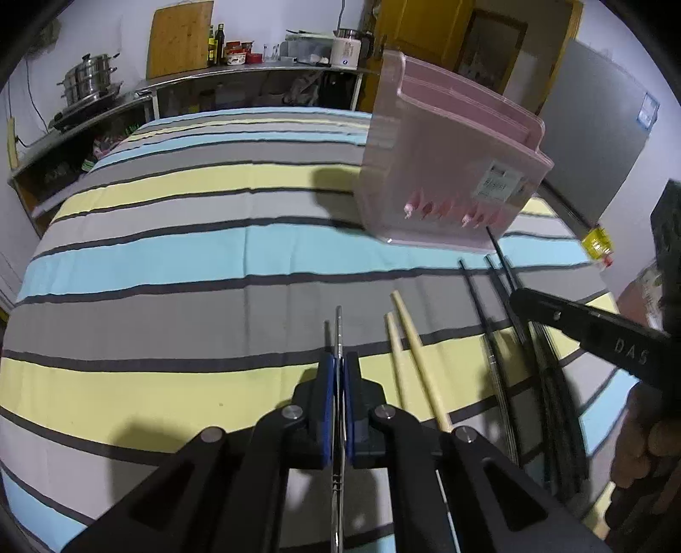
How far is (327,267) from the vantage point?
17.3 centimetres

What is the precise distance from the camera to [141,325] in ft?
0.410

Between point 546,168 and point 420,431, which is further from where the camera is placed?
point 546,168

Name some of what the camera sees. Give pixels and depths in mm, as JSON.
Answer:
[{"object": "big table", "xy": [170, 255], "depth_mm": 156}, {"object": "thin metal chopstick", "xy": [339, 332], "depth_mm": 136}, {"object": "wooden chopsticks", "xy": [421, 363], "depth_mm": 143}]

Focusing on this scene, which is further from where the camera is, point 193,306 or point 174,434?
point 193,306

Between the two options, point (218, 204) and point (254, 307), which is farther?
point (218, 204)

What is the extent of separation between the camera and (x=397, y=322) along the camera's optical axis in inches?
6.27

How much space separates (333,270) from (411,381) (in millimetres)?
86

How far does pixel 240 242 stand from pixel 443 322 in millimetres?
149

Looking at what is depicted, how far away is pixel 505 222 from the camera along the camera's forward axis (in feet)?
0.650

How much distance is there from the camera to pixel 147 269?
14.7 centimetres

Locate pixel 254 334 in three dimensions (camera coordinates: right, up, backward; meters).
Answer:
(-0.045, -0.023, -0.138)

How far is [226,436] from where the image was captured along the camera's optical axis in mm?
66

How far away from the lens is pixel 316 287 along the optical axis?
0.163 meters

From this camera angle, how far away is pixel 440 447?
0.218 ft

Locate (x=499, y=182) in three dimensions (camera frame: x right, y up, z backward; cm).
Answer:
(12.5, 8.4, -16.0)

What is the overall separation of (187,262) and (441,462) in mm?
177

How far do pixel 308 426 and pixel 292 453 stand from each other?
1.1 cm
